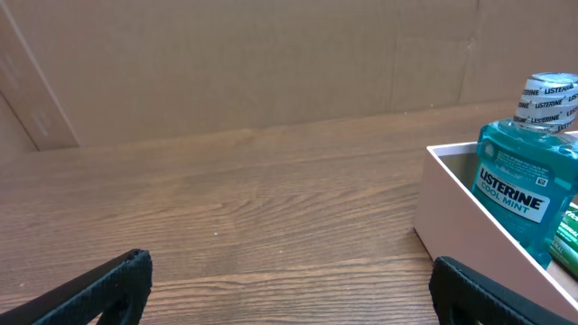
The forward distance from the fingertips along the gripper's axis to the bottle is 4.7 in.
With respect to the gripper tips, the lateral displacement of the bottle is 7.1 in right.
